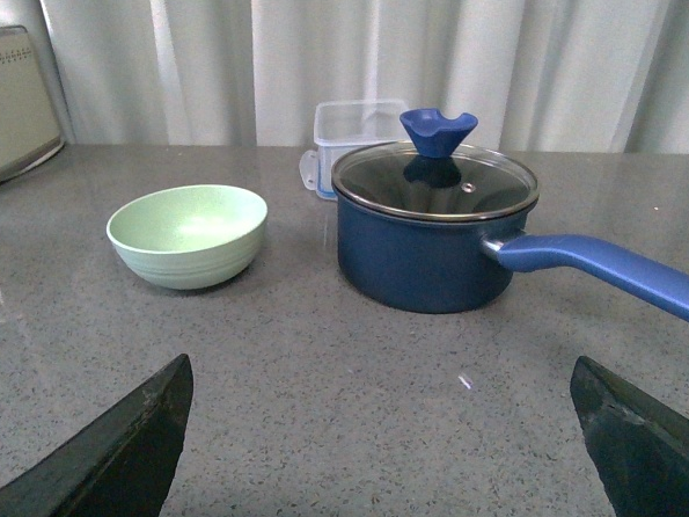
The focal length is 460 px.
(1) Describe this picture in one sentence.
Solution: A pale green bowl, a dark blue pot with a glass lid and a clear plastic container sit on a speckled grey surface in front of a white curtain, with two dark gripper fingers in the foreground.
(2) Guess how far the spot at (x=375, y=281) is from the lens. [inches] Leave out the unit.
Solution: 14.7
(3) Of the spot at (x=16, y=349) and the green bowl at (x=189, y=235), which lies nearer to the camera?
Solution: spot at (x=16, y=349)
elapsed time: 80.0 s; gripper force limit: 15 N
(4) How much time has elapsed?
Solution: 80.0 s
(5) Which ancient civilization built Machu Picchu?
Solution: The Inca
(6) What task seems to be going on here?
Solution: The gripper seems to be about to handle the kitchenware, but the exact task isn't clear.
